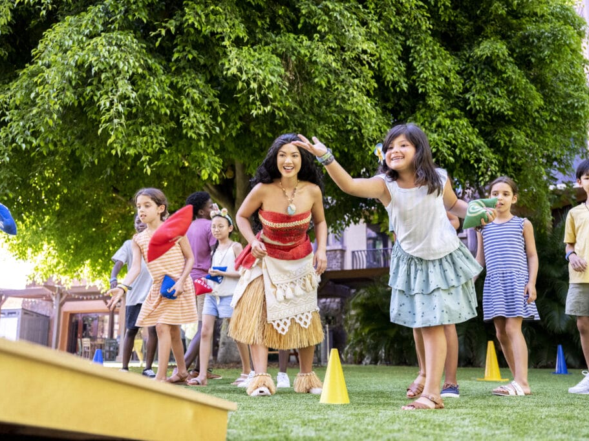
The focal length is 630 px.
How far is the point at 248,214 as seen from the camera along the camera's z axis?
4.70 metres

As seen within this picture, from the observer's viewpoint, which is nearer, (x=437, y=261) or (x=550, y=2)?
(x=437, y=261)

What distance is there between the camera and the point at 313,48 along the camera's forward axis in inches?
350

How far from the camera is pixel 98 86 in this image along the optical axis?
8.18 meters

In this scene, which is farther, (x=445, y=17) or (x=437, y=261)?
(x=445, y=17)

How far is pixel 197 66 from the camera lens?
29.0ft

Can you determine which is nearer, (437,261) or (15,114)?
(437,261)

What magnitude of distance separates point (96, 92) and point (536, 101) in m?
7.11

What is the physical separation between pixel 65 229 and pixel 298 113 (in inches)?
248

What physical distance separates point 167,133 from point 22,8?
9.39 feet

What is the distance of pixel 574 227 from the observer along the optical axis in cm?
518

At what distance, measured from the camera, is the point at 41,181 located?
11.4 m

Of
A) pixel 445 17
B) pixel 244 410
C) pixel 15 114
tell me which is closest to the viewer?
pixel 244 410

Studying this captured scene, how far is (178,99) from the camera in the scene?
8635 millimetres

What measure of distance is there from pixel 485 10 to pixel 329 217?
15.7 feet

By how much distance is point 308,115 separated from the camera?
30.5ft

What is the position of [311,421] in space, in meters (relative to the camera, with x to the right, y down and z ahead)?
(0.08, 0.89, 2.80)

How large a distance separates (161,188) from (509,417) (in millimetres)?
10179

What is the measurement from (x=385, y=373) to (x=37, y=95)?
632 centimetres

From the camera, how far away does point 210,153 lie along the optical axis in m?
8.76

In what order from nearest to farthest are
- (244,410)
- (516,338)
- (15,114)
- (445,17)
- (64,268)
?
(244,410), (516,338), (15,114), (445,17), (64,268)

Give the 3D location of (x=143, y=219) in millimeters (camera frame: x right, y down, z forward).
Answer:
(-1187, -5, 4951)

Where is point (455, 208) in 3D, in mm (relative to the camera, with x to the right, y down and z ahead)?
(1032, -75, 4048)
